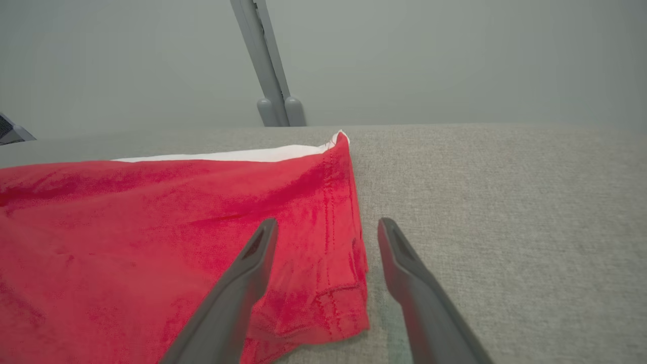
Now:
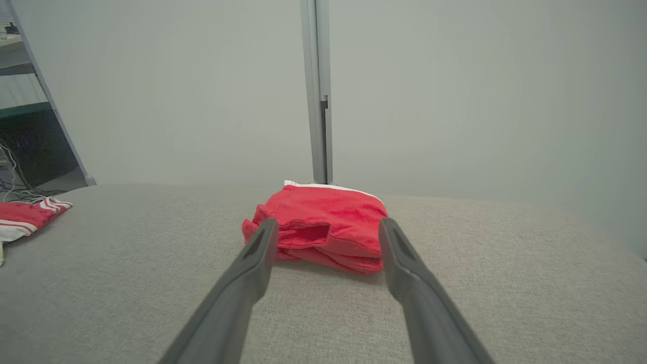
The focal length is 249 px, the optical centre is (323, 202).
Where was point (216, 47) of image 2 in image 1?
out of view
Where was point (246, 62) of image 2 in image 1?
out of view
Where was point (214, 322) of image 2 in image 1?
on the gripper
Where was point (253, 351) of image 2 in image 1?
out of view
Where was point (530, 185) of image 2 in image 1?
[588, 82]
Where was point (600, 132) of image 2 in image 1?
out of view
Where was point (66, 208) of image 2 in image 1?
out of view
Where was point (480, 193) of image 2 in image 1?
[508, 100]
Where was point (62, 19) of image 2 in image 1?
out of view
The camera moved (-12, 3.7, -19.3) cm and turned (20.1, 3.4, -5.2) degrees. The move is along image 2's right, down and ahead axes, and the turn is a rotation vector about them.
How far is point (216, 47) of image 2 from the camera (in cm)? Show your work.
Same point in image 1: out of view, so can't triangulate
Depth ≈ 70.5 cm
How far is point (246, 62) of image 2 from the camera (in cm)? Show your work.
Same point in image 1: out of view, so can't triangulate
Depth ≈ 70.7 cm
